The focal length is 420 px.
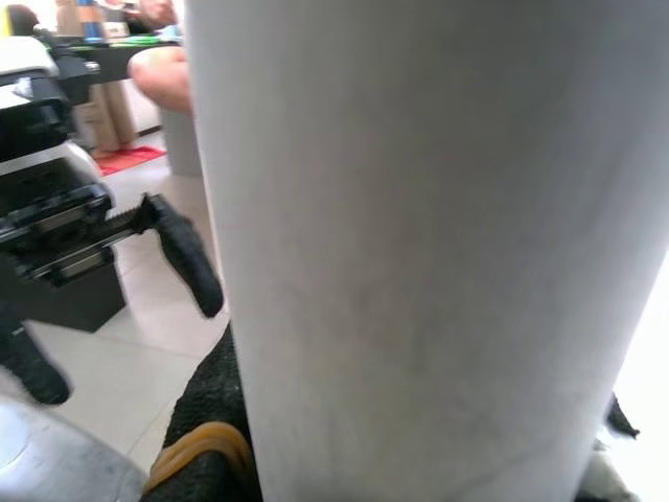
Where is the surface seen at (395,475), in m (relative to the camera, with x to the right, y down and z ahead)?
(0.009, 0.035, 0.063)

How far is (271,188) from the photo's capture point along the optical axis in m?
0.05

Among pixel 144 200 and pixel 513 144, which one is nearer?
pixel 513 144

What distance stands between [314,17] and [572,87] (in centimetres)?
2.8

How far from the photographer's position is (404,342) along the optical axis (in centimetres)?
5.4

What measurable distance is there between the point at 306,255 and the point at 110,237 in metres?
0.21

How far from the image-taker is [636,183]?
48mm

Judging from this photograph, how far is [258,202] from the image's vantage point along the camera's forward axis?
5.5 centimetres

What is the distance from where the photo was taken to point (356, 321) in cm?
5.5

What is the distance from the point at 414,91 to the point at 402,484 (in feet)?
0.18

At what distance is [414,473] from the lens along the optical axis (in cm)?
6.2

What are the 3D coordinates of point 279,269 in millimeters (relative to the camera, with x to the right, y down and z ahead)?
(-8, 3, 56)

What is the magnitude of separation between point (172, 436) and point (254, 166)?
43 mm

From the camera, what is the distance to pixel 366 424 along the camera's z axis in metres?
0.06

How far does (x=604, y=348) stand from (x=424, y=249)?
1.20 inches

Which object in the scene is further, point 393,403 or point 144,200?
point 144,200

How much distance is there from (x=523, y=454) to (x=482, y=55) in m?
0.05

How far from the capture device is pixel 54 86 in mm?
183

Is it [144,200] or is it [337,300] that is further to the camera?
[144,200]

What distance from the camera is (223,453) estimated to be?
0.06 meters

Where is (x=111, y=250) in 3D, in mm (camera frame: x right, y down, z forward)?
(-124, 3, 231)
